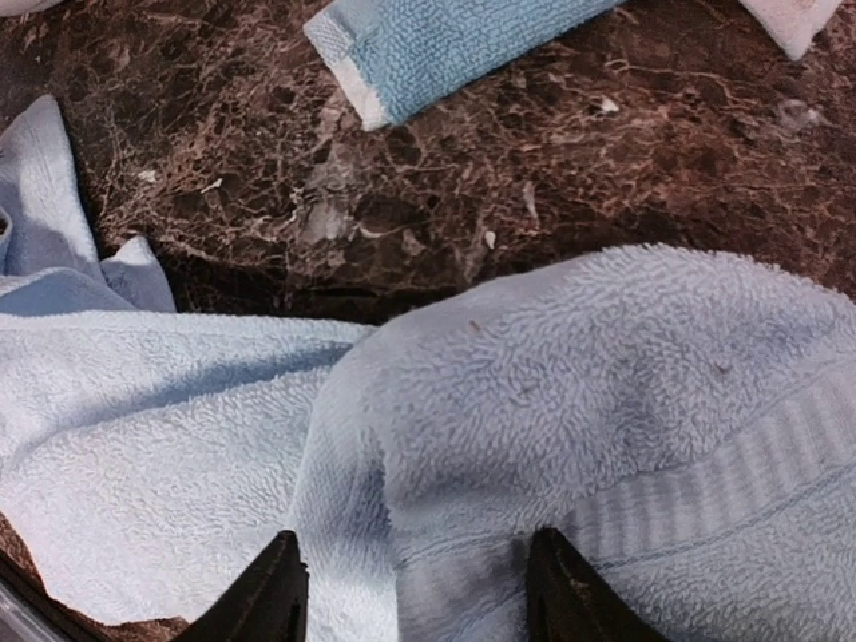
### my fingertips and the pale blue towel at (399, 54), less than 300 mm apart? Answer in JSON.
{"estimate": true}

